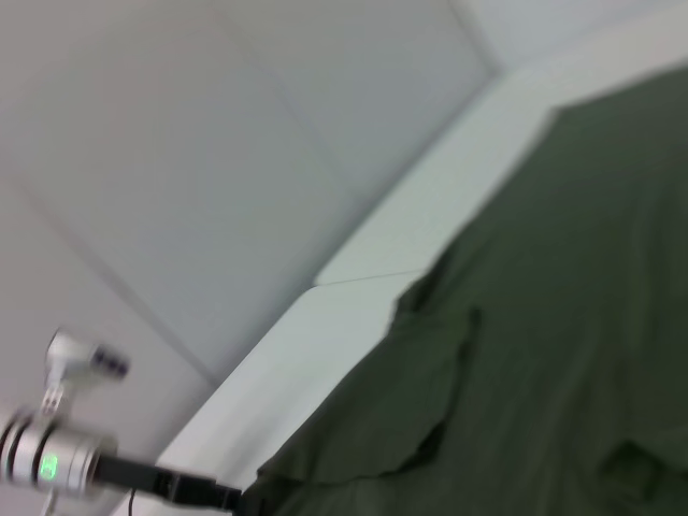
From this vantage point, how far off is the surface at [471, 393] (cm)? Answer in JSON. Answer: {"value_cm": 51.2}
Which is the more faraway one, the surface at [213, 474] or the surface at [192, 209]? Answer in JSON. Answer: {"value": "surface at [192, 209]"}
Depth reading at the surface at [269, 59] (cm)? Answer in JSON. Answer: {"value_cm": 102.5}
Tell me if the surface at [625, 311] is beyond 80cm from the camera. Answer in JSON. Answer: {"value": false}
From where the camera stands, is the surface at [434, 314] or the surface at [547, 429] closer? Answer in JSON. Answer: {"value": "surface at [547, 429]"}
